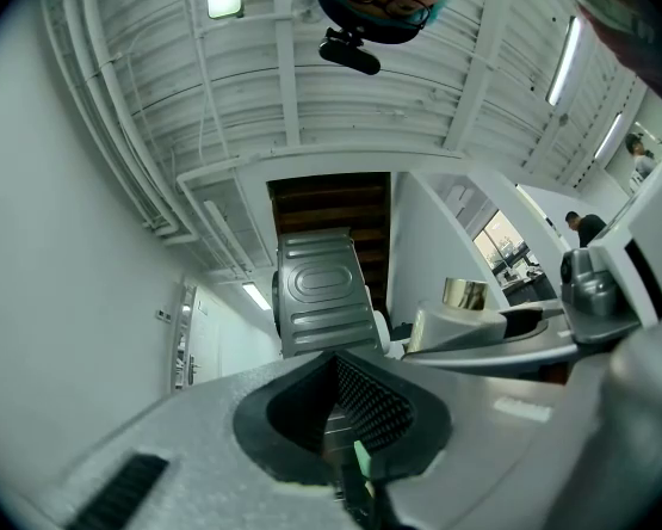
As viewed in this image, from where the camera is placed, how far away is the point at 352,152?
1349 millimetres

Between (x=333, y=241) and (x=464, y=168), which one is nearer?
(x=333, y=241)

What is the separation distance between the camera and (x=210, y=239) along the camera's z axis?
6.190ft

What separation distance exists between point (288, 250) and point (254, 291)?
2046mm

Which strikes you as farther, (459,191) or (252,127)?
(459,191)

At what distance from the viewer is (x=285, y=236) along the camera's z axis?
1.117 metres

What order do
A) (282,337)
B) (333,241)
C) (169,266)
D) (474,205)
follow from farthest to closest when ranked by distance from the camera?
(474,205) > (169,266) > (333,241) > (282,337)

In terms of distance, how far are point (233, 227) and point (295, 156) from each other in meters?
1.211

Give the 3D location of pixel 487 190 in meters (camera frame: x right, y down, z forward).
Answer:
(1.643, -0.786, 1.474)

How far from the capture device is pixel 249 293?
279.1 cm

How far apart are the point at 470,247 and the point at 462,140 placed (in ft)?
4.010

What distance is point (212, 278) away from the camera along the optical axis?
2.390 m

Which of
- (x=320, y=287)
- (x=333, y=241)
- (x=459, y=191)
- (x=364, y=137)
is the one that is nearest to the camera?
(x=320, y=287)

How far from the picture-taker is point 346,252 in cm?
107.7

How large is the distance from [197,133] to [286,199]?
1001 millimetres

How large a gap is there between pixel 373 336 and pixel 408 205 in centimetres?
142.7

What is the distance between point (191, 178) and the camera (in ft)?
3.749

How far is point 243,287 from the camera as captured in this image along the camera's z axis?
2.624 metres

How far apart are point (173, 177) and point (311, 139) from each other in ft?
4.382

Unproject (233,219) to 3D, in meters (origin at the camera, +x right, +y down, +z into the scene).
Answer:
(-1.131, -0.535, 1.904)

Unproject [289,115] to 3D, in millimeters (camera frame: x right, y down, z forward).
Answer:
(-295, -1075, 1057)

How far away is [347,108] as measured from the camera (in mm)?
1217

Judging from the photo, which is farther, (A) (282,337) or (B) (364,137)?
(B) (364,137)
